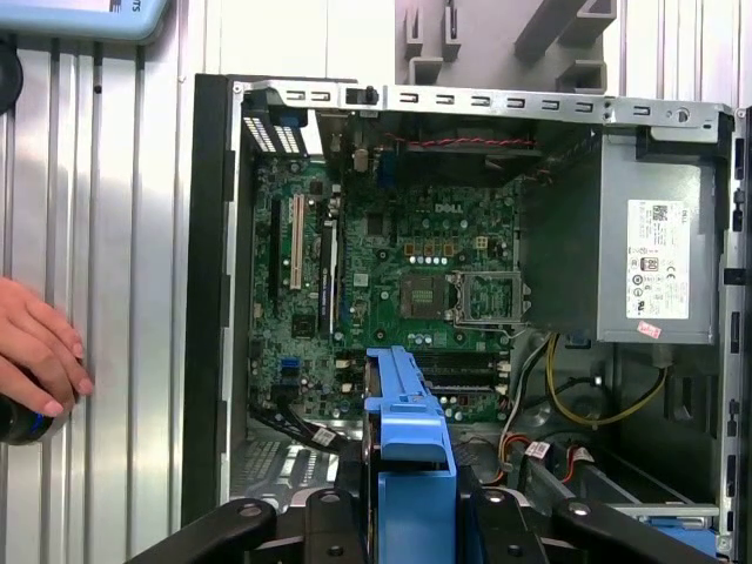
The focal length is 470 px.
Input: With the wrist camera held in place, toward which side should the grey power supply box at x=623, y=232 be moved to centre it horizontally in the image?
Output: left
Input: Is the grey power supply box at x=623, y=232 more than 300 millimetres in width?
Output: no
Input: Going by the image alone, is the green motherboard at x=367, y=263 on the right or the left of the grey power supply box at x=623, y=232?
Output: left
